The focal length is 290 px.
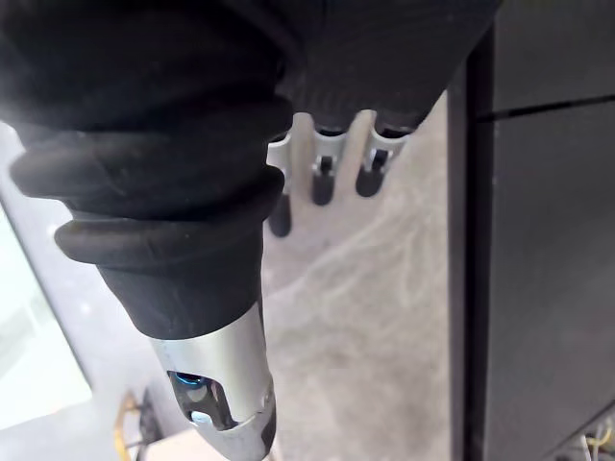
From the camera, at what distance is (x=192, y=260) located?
5.9 cm

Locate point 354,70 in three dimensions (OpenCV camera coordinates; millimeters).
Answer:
(13, -42, 69)

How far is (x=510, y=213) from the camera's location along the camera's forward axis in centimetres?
23.2

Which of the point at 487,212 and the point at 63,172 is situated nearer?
the point at 63,172

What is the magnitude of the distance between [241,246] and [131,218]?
22 millimetres

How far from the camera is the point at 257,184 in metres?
0.063

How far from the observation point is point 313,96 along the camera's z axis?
7.9cm

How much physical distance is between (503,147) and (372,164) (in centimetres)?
12.8

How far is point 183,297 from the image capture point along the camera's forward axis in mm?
64

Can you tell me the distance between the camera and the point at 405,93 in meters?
0.080

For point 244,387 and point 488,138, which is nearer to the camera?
point 244,387

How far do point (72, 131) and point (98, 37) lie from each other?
0.015 metres

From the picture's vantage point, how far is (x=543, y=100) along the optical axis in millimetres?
219

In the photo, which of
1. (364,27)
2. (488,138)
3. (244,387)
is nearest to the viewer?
(364,27)

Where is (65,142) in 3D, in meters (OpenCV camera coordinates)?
(-0.036, -0.016, 0.045)

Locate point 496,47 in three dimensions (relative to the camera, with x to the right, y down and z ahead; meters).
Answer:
(0.131, -0.132, 0.192)

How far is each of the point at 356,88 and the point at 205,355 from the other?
0.258ft

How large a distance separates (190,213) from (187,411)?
5.7 centimetres

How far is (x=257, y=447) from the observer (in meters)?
0.087

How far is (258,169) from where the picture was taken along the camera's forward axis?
6.2 cm

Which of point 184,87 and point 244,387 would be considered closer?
point 184,87

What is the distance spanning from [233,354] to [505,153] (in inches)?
9.50

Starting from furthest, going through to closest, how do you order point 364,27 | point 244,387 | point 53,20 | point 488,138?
point 488,138, point 244,387, point 364,27, point 53,20
